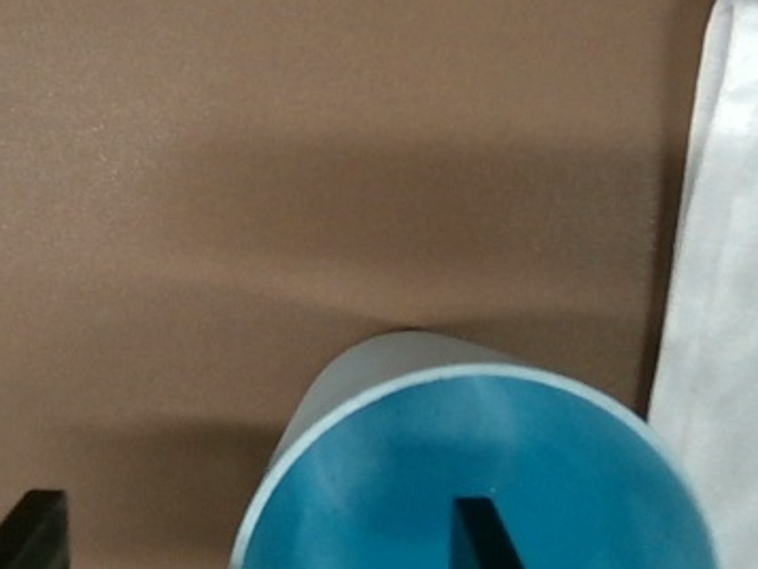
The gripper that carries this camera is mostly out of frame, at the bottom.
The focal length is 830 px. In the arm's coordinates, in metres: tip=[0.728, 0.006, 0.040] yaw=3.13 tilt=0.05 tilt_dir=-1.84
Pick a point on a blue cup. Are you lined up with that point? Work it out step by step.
Blue cup: at (419, 419)
Going straight down, the gripper lands at: (258, 547)
Offset right in the picture ≈ 0.039 m
Offset up in the picture ≈ 0.014 m
Picture right, in the arm's axes = (cos(yaw), sin(yaw)) = (cos(3.13), sin(3.13)) = (-1.000, 0.012)
Picture up, in the arm's axes = (-sin(yaw), cos(yaw)) = (-0.012, -1.000)
Move = offset right × picture right + offset up × picture up = 0.039 × (-1.000, 0.012) + 0.014 × (-0.012, -1.000) = (-0.039, -0.014) m
Goal = tip + move = (0.728, 0.006) + (-0.039, -0.014) = (0.689, -0.008) m
Length of the move = √((-0.039)² + (-0.014)²) = 0.041 m
Lined up (within 0.02 m)? 0.041 ≥ 0.02, so no
